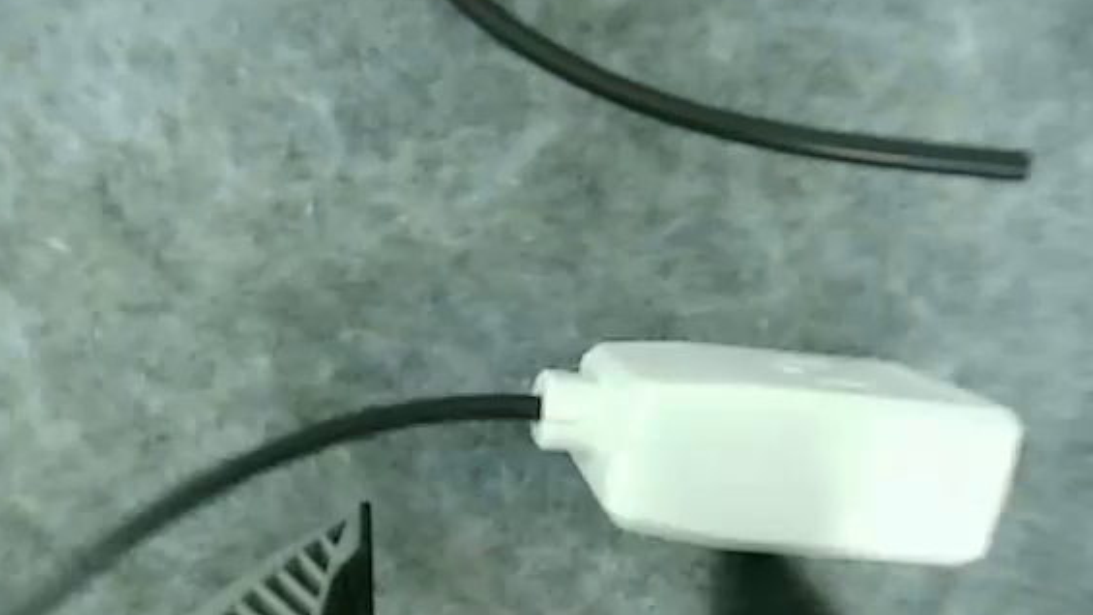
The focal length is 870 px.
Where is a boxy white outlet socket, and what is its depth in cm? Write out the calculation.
Pixel: (792, 449)
Edge pixels: (532, 428), (1012, 474)
Apparent size = √((1012 − 532)² + (474 − 428)²) = 482 px
Actual size ≈ 5.6 cm
Depth = focal length × actual size / apparent size = 870 × 5.6 / 482 = 10.1 cm
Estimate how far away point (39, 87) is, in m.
0.106
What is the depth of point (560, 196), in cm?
12.1
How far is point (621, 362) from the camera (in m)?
0.111
